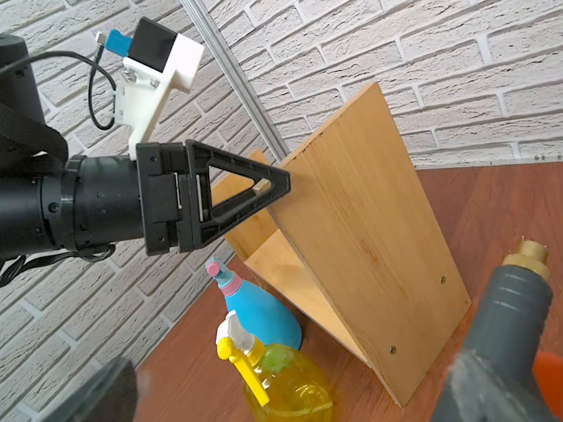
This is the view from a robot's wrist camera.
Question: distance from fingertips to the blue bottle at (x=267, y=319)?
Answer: approximately 42.3 centimetres

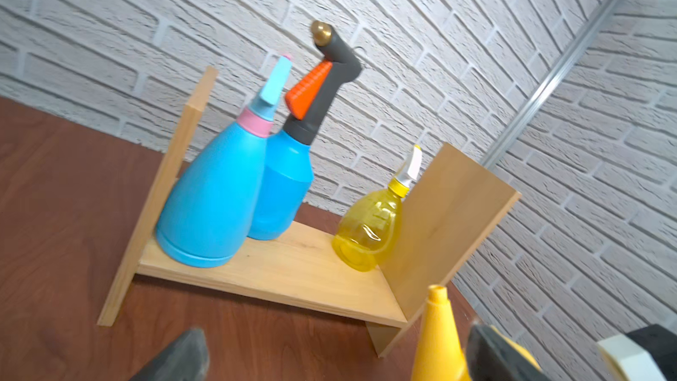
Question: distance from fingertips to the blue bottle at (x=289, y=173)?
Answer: approximately 25.1 centimetres

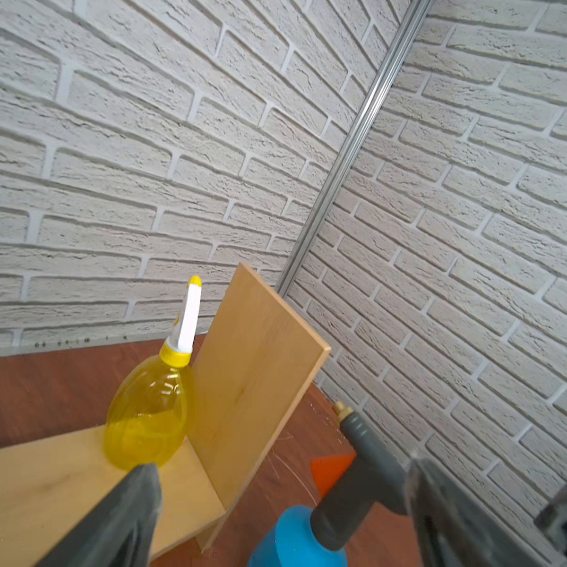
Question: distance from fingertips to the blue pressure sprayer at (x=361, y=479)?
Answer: approximately 24.9 centimetres

